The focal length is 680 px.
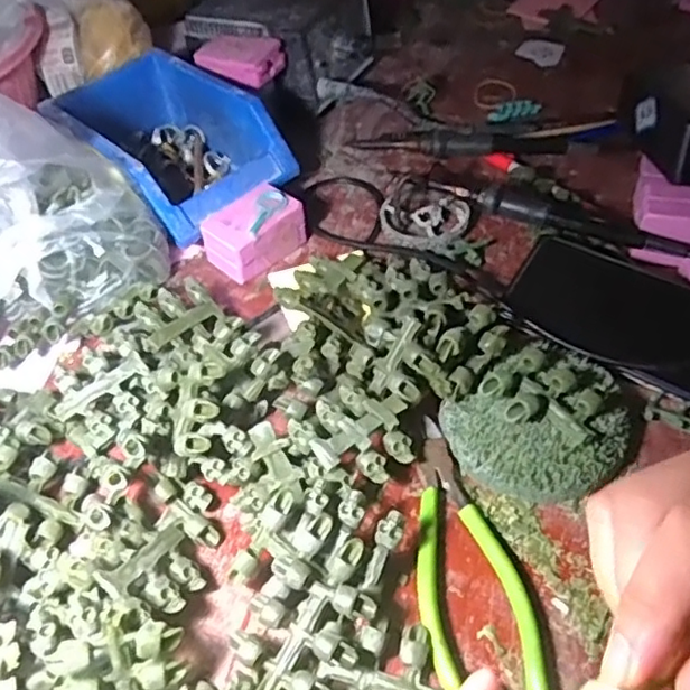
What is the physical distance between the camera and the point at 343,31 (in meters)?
0.63

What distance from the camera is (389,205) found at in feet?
1.77

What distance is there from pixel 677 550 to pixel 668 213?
0.35m

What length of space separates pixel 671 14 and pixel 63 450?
2.517 ft

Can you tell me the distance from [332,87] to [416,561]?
437mm

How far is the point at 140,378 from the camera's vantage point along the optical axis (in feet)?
1.39

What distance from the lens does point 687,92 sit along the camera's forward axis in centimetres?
51.0

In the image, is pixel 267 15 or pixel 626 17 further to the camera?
pixel 626 17

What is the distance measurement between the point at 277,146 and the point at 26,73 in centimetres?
25.7

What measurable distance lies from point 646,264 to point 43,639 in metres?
0.45

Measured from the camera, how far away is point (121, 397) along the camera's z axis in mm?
415

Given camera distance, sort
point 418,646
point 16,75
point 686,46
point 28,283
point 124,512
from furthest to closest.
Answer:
1. point 686,46
2. point 16,75
3. point 28,283
4. point 124,512
5. point 418,646

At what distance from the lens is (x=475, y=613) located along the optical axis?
1.134 feet

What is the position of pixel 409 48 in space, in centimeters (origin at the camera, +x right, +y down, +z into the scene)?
(6.8, -31.4, 72.6)

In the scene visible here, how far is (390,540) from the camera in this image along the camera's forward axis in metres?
0.34

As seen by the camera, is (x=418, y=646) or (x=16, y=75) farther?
(x=16, y=75)

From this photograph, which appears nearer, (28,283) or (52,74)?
(28,283)

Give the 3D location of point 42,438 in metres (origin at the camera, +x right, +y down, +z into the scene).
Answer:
(-0.183, 0.056, 0.413)

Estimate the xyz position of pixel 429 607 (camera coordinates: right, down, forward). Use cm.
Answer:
(4.2, 13.1, 34.0)

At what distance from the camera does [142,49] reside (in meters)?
0.62

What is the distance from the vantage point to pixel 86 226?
0.47 m

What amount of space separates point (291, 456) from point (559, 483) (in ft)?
0.48

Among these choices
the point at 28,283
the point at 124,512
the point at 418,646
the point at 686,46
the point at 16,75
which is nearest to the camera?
the point at 418,646
